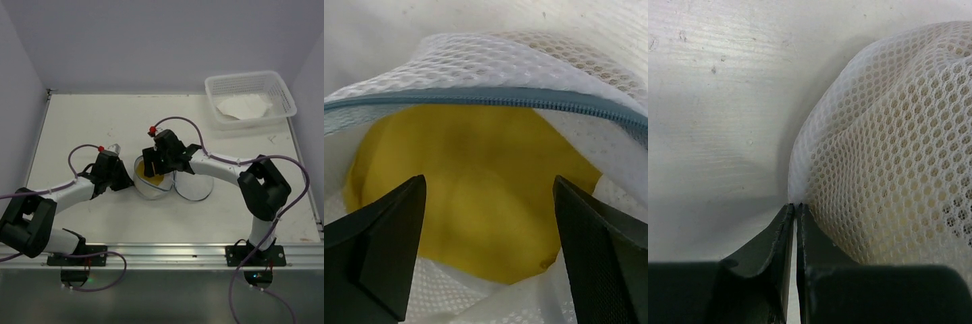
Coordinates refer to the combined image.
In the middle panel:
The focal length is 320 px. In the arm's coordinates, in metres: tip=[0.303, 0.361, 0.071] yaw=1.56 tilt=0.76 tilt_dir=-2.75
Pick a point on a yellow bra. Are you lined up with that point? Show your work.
Yellow bra: at (468, 141)
Where the gripper would land if lowered straight down: (516, 151)
Gap right in the picture: about -0.031 m
Gap up in the picture: about 0.005 m
Picture right, in the arm's axes = (cos(yaw), sin(yaw)) = (cos(1.56), sin(1.56)) = (0.011, 1.000)
Picture up, in the arm's axes = (-sin(yaw), cos(yaw)) = (-1.000, 0.011)
Move = gap right * picture right + gap up * picture up = -0.031 * (0.011, 1.000) + 0.005 * (-1.000, 0.011) = (-0.005, -0.031) m
Target = tip + move = (0.303, 0.361) + (-0.005, -0.031) = (0.298, 0.330) m
Distance to move = sqrt((-0.005)^2 + (-0.031)^2) = 0.031 m
Lined up (within 0.02 m)? 0.031 >= 0.02, so no
